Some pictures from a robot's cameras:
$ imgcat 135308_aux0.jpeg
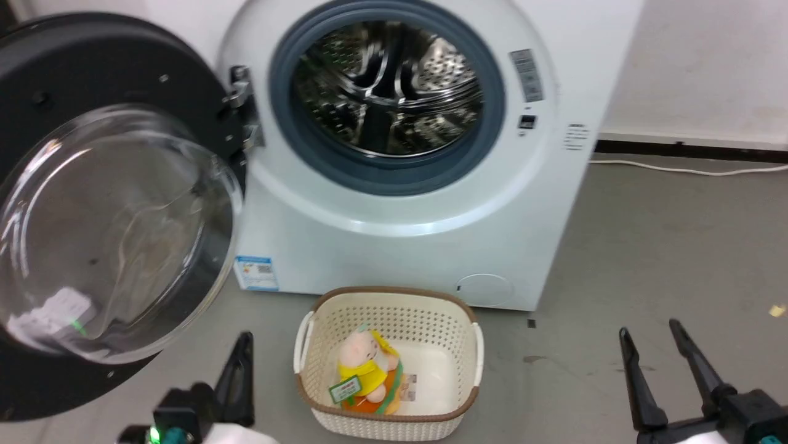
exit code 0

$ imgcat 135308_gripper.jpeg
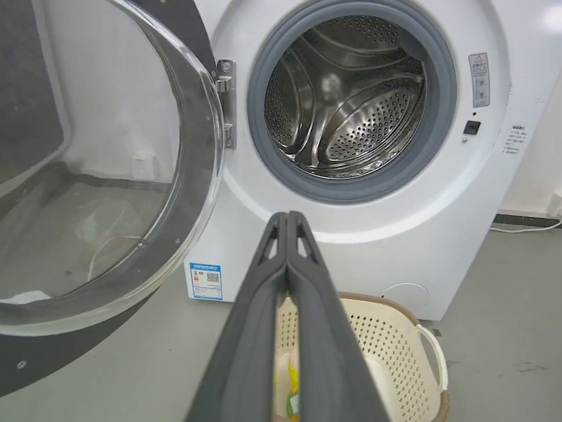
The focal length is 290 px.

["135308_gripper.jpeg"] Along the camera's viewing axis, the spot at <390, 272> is 595 millimeters out.
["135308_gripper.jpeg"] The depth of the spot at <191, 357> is 598 millimeters.
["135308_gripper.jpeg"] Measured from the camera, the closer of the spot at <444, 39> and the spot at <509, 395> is the spot at <444, 39>.
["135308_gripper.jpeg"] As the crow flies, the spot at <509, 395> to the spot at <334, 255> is 457 millimeters.
